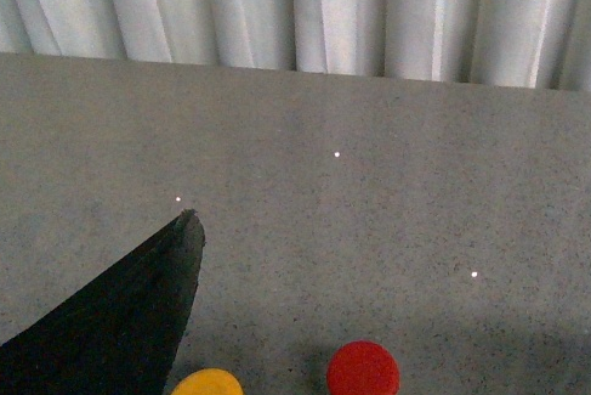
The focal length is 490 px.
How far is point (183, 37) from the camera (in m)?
0.720
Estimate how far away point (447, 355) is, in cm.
33.1
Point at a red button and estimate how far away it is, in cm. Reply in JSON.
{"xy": [363, 374], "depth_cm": 24.4}
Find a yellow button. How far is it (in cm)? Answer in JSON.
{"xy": [209, 390], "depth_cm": 23.7}
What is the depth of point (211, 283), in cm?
38.7
